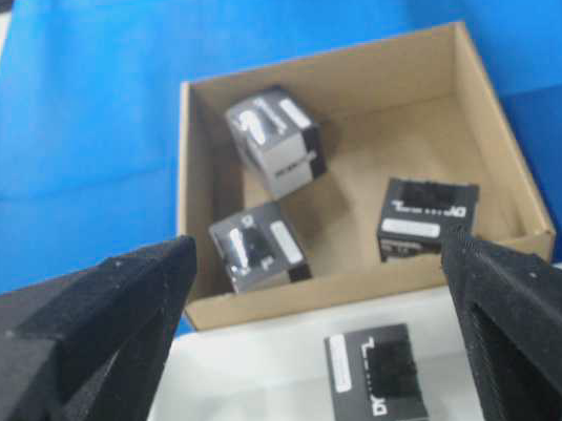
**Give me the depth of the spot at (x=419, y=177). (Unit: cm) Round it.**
51 cm.

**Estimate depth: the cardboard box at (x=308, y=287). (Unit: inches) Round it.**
16 in.

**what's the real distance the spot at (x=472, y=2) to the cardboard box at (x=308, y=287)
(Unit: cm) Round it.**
36 cm.

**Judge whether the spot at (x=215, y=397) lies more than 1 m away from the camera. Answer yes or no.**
No.

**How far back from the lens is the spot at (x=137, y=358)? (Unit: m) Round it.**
0.13 m.

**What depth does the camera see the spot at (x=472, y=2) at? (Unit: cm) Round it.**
62 cm.

